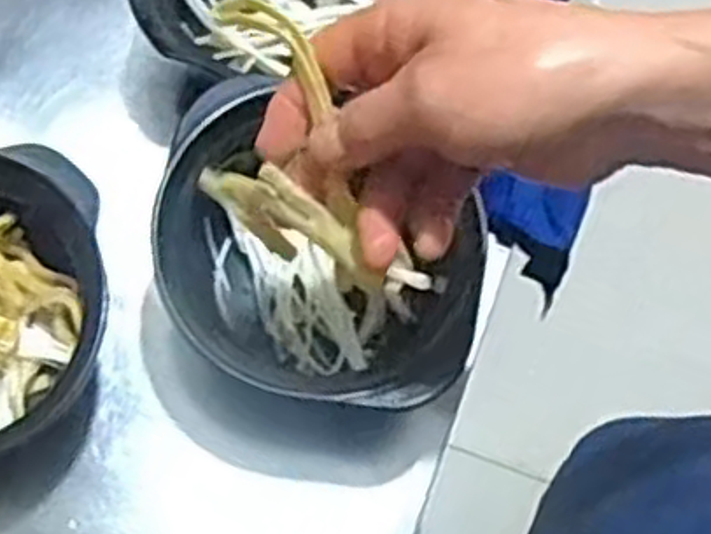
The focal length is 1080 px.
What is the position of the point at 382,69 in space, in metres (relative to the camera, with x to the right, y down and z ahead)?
(0.010, -0.076, 0.425)

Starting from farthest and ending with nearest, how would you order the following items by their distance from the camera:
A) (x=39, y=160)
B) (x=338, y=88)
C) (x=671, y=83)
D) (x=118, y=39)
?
(x=118, y=39)
(x=39, y=160)
(x=338, y=88)
(x=671, y=83)

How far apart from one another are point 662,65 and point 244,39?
0.32 m

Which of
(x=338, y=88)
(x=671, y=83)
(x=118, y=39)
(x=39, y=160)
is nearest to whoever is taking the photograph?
(x=671, y=83)

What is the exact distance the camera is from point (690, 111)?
1.286ft

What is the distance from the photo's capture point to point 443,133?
40.2cm

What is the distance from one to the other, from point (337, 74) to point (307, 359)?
0.674 ft

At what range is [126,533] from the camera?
57.9 centimetres

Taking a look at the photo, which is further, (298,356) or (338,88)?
(298,356)

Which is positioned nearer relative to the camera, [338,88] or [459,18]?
[459,18]

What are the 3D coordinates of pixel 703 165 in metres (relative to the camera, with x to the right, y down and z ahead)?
(0.126, -0.037, 0.415)

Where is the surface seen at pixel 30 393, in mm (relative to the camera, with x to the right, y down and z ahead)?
(-179, 69, 580)

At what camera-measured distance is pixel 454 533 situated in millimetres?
1351

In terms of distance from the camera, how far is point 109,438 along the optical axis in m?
0.60

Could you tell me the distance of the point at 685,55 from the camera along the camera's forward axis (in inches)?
15.07

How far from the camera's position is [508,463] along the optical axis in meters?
1.39

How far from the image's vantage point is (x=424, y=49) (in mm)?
405

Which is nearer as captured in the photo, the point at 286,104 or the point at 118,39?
the point at 286,104

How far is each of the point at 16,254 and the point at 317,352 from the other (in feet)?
0.59

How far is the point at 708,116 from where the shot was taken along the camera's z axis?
0.39 m

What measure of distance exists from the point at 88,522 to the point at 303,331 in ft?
0.52

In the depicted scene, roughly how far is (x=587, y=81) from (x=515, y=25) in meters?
0.04
